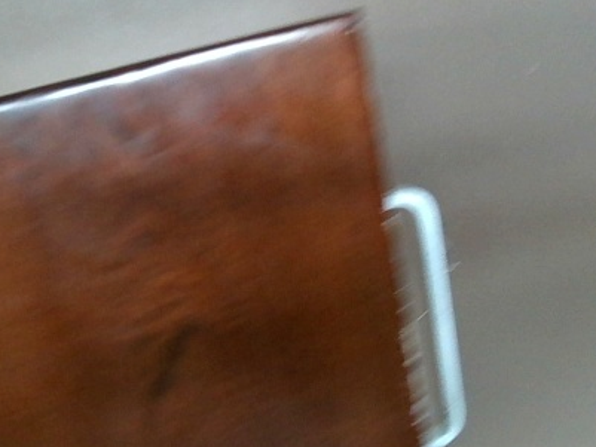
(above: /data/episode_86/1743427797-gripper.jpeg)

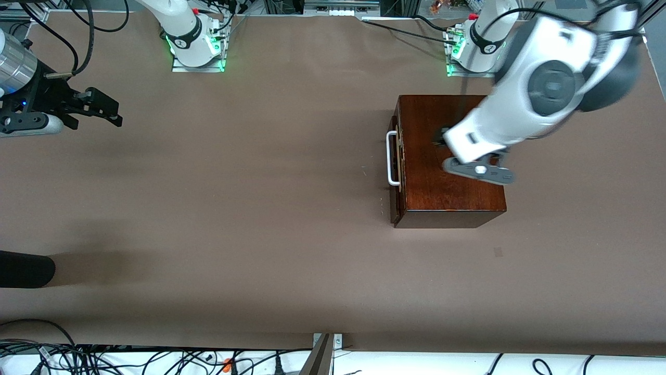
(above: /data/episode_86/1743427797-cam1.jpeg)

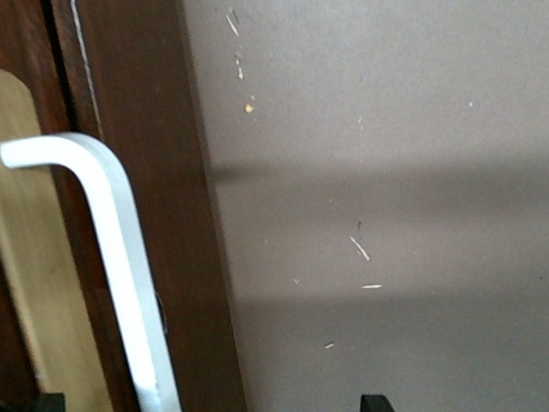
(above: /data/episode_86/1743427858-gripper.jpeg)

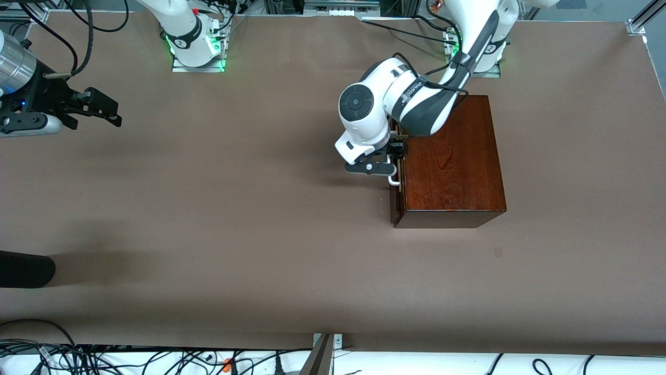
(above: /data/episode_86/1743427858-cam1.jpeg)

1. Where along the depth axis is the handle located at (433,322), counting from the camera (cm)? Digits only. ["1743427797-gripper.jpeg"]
50.9
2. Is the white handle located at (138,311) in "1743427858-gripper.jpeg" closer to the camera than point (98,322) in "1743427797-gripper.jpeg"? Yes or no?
Yes
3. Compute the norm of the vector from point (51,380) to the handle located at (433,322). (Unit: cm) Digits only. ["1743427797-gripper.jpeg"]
34.5
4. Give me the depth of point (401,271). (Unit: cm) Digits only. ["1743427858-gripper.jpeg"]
28.6
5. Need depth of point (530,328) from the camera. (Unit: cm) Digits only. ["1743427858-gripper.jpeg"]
28.0
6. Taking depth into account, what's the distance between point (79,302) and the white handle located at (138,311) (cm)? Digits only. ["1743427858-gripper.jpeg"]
2.7
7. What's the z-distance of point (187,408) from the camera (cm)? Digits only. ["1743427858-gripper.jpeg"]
22.5
